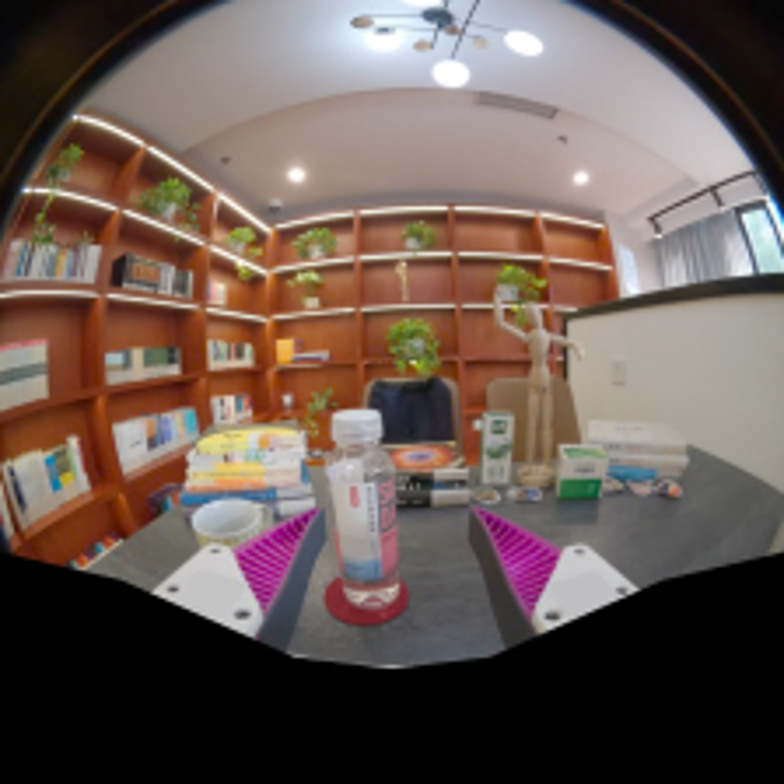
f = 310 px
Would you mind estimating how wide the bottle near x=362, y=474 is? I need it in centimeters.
4.5 cm
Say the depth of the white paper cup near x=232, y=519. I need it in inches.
10.9 in
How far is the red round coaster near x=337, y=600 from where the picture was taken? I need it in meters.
0.246 m
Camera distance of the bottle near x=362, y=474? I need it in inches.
8.2 in
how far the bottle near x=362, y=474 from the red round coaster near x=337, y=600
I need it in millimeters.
158 mm
